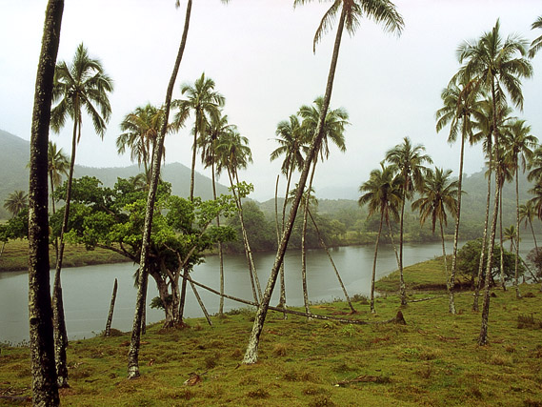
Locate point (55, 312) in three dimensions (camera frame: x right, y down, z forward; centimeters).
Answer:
(-746, 377, 1153)

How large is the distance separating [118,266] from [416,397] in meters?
57.0

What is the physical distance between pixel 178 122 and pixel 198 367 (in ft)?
43.3

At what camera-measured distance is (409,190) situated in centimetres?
2499

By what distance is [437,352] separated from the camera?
490 inches

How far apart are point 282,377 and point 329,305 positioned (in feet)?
67.1

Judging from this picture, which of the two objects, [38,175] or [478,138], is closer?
[38,175]

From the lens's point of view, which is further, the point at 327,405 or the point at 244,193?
the point at 244,193

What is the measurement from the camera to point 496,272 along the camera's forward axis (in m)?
36.5

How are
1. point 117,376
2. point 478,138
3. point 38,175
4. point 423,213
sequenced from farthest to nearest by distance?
point 423,213 > point 478,138 > point 117,376 > point 38,175

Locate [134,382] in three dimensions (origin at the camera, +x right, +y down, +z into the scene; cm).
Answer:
(-387, 509, 938)

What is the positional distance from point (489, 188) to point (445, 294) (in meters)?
17.1

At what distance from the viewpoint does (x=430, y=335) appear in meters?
16.5

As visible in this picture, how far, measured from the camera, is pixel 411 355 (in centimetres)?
1234

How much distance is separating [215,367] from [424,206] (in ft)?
71.7

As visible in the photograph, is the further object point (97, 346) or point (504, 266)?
point (504, 266)

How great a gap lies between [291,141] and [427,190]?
12.0 meters

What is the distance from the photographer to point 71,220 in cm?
1740

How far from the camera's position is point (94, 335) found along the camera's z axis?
866 inches

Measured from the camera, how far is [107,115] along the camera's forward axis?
53.0 ft

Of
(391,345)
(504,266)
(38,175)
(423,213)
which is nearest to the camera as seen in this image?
(38,175)

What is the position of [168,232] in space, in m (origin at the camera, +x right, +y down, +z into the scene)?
(-4.90, 1.36, 15.68)

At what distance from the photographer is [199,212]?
727 inches
